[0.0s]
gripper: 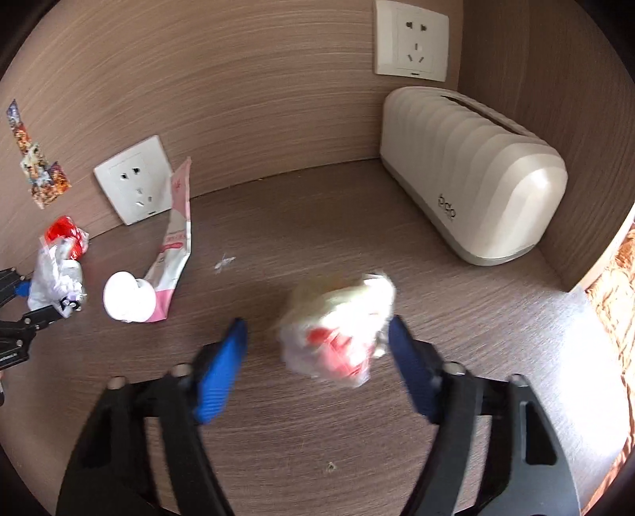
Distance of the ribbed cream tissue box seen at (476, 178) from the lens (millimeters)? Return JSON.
{"value_mm": 117}
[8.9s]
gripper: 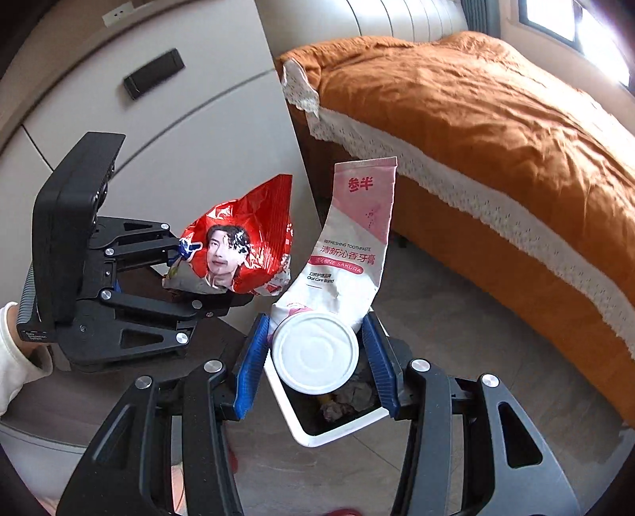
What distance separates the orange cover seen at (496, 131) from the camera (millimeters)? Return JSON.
{"value_mm": 285}
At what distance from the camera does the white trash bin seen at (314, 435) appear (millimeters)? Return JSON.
{"value_mm": 305}
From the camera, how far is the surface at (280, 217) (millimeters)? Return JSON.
{"value_mm": 144}
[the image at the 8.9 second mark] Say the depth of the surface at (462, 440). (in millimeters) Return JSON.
{"value_mm": 422}
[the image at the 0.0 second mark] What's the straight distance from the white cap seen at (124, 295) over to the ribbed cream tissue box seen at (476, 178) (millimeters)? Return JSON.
{"value_mm": 221}
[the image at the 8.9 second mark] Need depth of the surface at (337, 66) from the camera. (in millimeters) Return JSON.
{"value_mm": 466}
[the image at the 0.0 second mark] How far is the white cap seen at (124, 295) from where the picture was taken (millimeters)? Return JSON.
{"value_mm": 110}
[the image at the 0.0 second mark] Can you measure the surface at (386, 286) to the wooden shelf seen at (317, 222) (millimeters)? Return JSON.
{"value_mm": 101}
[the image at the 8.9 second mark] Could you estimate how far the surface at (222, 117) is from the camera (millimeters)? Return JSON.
{"value_mm": 272}
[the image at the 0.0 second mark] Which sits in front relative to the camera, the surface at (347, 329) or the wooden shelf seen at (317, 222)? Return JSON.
{"value": "surface at (347, 329)"}
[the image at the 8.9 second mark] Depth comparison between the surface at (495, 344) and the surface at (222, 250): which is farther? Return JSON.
{"value": "surface at (495, 344)"}
